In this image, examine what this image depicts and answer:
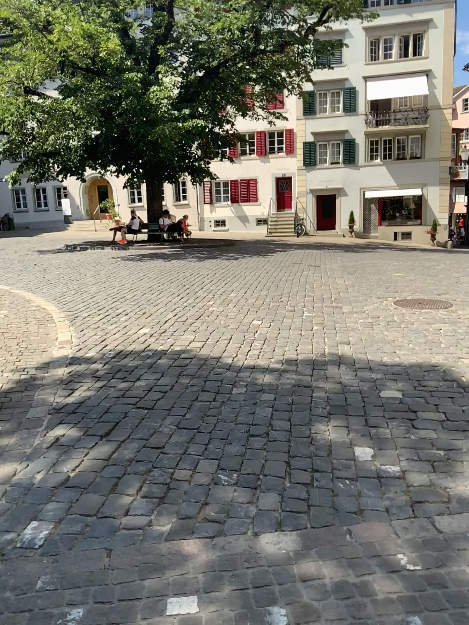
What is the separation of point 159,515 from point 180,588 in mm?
556

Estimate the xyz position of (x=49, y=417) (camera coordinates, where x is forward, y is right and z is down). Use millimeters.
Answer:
(3805, -1364, 781)

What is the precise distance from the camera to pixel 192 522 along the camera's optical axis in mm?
2488

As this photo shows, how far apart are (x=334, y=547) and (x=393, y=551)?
0.25 metres

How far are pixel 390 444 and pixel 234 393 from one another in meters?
1.35

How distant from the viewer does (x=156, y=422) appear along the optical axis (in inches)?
143

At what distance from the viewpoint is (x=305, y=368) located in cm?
468

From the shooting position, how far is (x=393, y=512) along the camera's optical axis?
2.54 m

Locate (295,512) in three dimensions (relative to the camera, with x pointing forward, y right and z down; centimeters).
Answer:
(256, 30, 99)

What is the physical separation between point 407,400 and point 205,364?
187 centimetres

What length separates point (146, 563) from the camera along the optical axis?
2.19 meters

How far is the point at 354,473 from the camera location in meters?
2.91

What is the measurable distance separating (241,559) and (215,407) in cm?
170

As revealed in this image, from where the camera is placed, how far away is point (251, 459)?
3.10m

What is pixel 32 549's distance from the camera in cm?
233

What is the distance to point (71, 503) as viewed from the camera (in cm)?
269

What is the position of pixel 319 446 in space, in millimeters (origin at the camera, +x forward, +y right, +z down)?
(3240, 526, 848)
